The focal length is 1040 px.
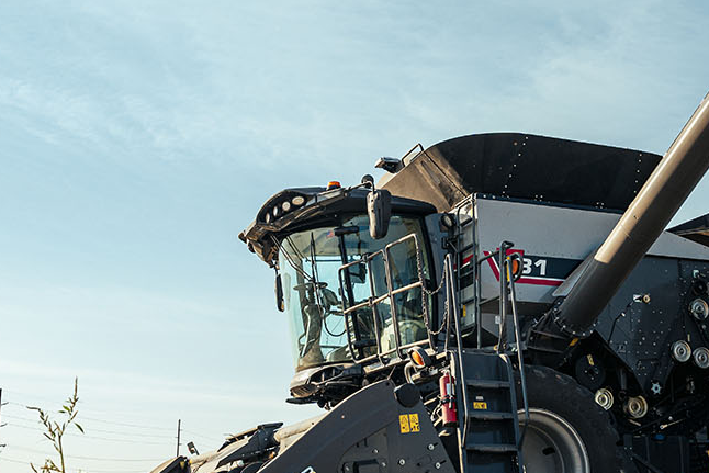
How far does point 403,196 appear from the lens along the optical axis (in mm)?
8190

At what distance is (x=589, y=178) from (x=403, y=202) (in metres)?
1.68

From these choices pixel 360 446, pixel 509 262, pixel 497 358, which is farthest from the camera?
pixel 509 262

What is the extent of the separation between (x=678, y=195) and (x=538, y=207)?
1.53 meters

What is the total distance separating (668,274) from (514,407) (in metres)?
2.82

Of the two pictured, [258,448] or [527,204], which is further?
[527,204]

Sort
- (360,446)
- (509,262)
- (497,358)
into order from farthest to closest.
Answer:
(509,262), (497,358), (360,446)

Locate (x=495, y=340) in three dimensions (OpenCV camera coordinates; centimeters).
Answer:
(105, 78, 766)

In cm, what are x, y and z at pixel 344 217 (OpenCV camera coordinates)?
(-6, -13, 755)

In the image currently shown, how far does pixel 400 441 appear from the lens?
5379 mm

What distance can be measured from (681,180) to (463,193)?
1.86 meters

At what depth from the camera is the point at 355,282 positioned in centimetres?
774

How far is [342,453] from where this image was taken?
5262 mm

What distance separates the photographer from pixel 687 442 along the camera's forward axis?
321 inches

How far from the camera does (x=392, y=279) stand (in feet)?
24.0

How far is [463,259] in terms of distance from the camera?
7.60 metres

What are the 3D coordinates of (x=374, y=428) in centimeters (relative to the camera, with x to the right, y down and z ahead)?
(11, 99, 535)

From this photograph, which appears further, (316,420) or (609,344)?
(609,344)

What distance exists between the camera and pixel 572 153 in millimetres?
7986

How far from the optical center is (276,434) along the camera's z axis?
666cm

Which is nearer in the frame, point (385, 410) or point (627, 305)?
point (385, 410)

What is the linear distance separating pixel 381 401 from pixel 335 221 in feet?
7.81

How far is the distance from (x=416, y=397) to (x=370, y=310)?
221 cm
